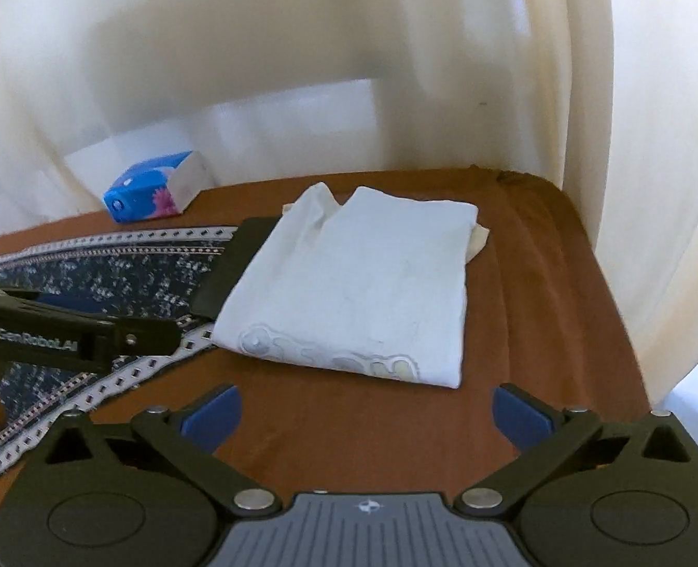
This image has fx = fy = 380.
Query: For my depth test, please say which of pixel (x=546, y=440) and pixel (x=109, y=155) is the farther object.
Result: Pixel (x=109, y=155).
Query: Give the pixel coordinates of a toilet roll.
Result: There isn't a toilet roll in this view.
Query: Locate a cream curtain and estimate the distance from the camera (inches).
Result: (x=307, y=61), 15.6 inches
